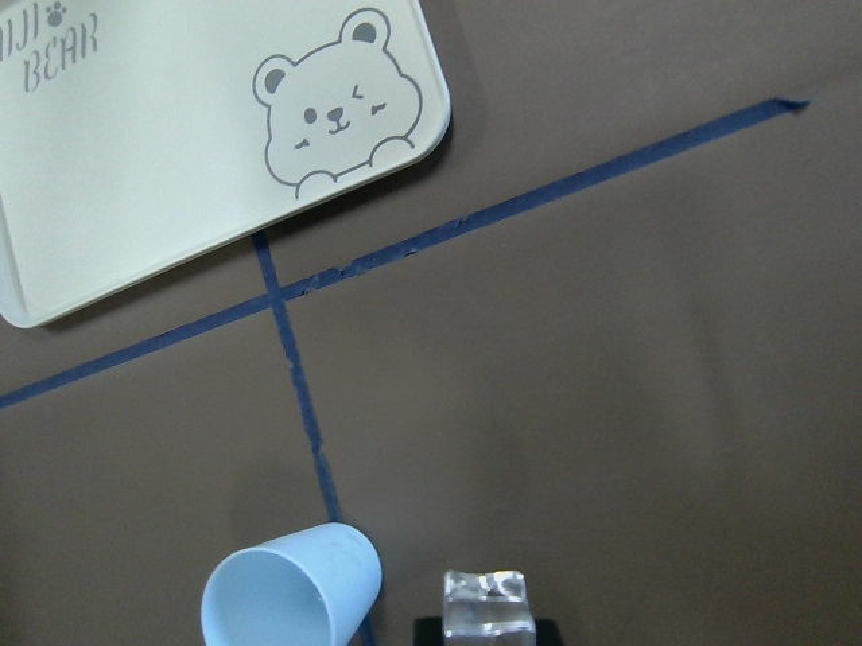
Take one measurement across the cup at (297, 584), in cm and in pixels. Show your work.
Actual size: about 9.7 cm
Endpoints: (206, 584), (380, 584)
Size in the image = 380 - 206 = 174 px
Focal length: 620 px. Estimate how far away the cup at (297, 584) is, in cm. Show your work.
Distance from the camera = focal length * actual size / size in the image = 620 * 9.7 / 174 = 34.6 cm
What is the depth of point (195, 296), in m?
0.427
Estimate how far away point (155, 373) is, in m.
0.437
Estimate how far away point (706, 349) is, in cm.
32.4
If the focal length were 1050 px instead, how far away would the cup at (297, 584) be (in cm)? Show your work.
Distance from the camera = focal length * actual size / size in the image = 1050 * 9.7 / 174 = 58.5 cm
